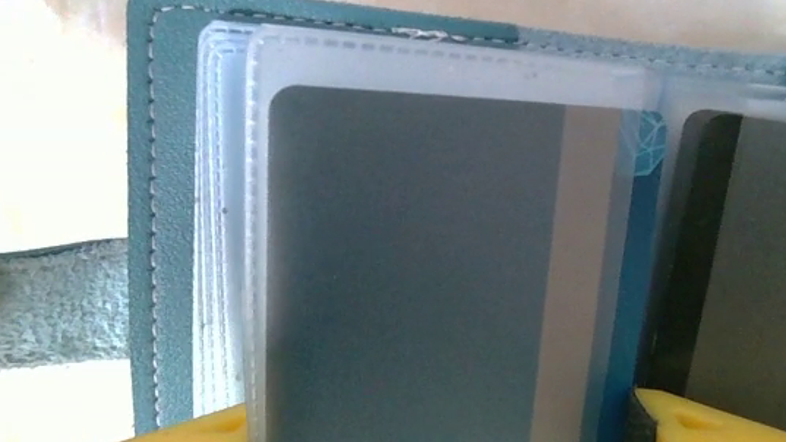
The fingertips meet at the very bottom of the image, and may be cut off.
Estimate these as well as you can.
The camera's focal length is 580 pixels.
In the gripper's forward direction, the gap from the tips to the open card holder at (171, 214) measures 0.011 meters.
The grey card at (413, 316) has a depth from the camera of 0.076 meters.
Aligning the TCP with the open card holder at (171, 214) requires a shift to the left.
Relative to where the jaws point in the wrist view, the open card holder at (171, 214) is 0.033 meters up.
To face the grey card at (413, 316) head-on, the arm should shift in its camera frame up.
